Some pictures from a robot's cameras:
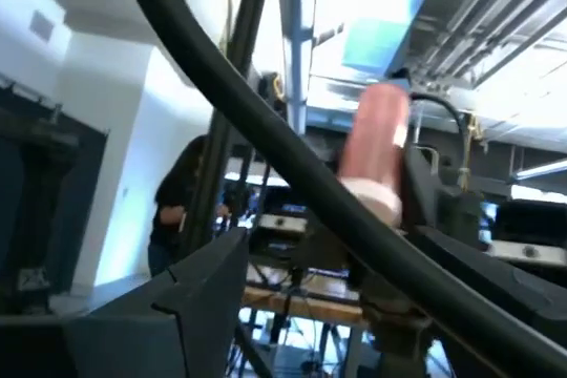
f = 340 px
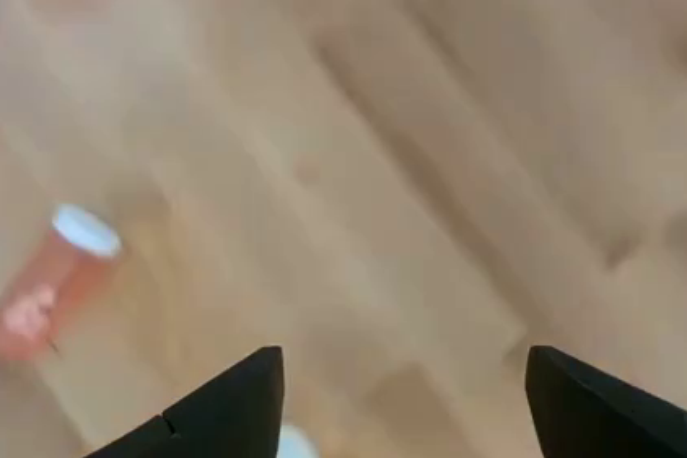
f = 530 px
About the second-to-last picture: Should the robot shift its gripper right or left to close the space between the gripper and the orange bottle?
right

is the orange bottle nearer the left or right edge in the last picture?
left

